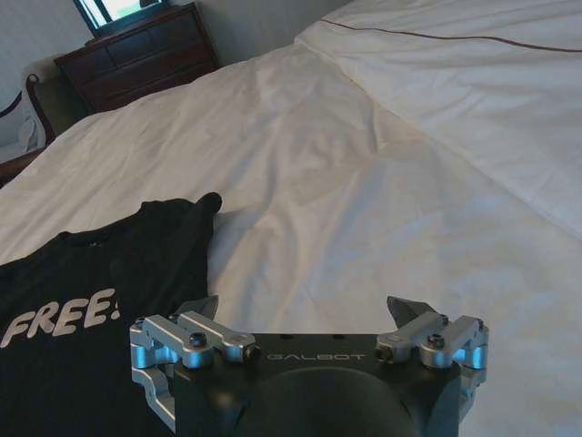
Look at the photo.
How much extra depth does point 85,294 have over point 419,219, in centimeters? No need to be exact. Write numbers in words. Nine centimetres
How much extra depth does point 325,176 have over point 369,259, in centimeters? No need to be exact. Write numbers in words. Seventeen centimetres
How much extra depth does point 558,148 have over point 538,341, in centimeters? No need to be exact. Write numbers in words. Seven centimetres
